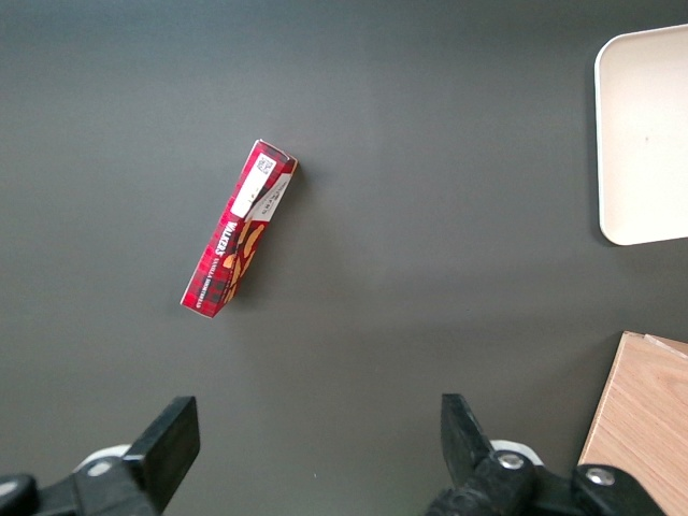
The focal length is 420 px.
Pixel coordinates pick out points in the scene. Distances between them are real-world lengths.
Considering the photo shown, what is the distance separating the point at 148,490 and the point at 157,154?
1.721 ft

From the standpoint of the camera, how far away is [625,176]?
554mm

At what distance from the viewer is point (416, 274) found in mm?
576

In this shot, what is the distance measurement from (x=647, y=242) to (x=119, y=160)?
2.370ft

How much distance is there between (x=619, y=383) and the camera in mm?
569

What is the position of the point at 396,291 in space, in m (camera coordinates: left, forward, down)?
(-0.068, 0.581, 0.039)

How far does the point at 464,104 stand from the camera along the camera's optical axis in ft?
1.77

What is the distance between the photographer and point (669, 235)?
565 millimetres

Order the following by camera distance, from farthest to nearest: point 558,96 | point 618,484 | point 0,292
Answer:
point 558,96 > point 0,292 > point 618,484

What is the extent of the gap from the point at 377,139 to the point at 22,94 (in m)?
0.46

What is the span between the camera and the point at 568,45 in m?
0.53

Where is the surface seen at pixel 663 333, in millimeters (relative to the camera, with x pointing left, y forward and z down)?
(-453, 592, 100)

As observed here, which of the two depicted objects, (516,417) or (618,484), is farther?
(516,417)

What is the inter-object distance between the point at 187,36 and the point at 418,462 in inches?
26.51

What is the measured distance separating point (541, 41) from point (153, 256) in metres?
0.58

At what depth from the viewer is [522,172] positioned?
21.80 inches

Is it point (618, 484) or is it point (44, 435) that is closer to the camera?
point (618, 484)

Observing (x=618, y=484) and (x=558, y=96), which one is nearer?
(x=618, y=484)

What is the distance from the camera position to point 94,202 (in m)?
0.56

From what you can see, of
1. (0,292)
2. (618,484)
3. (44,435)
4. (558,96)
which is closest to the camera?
(618,484)

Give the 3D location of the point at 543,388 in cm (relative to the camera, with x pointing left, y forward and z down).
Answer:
(-28.6, 60.5, 18.2)

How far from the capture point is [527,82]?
53.5 centimetres

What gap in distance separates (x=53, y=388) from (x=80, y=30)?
0.49 m
